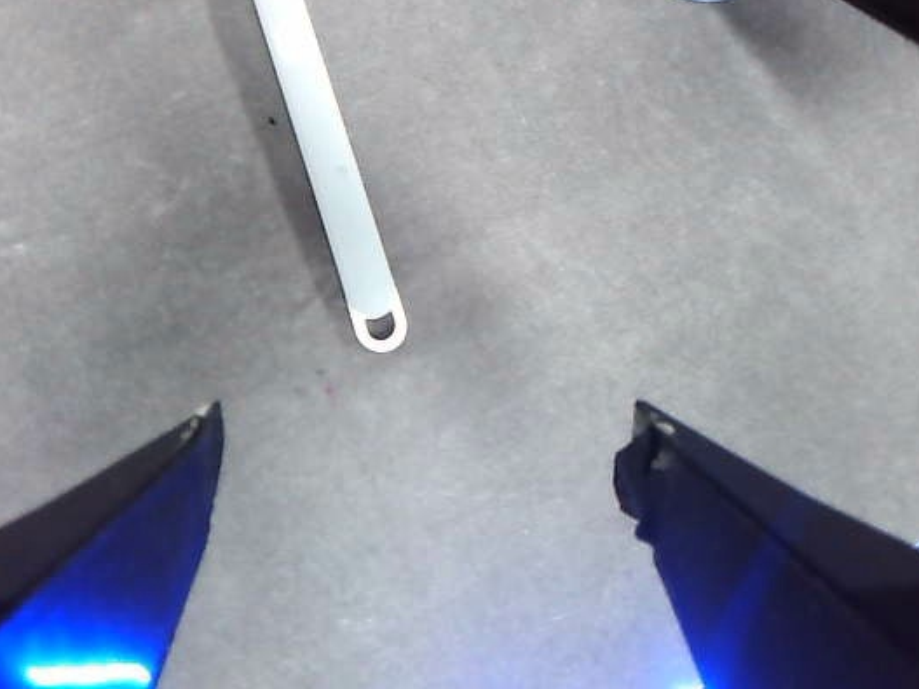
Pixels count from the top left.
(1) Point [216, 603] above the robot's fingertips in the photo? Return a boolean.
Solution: false
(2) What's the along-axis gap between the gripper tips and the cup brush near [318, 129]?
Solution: 183mm
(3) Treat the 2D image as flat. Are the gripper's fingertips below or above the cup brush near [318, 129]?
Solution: below
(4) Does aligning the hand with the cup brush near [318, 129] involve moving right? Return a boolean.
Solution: false
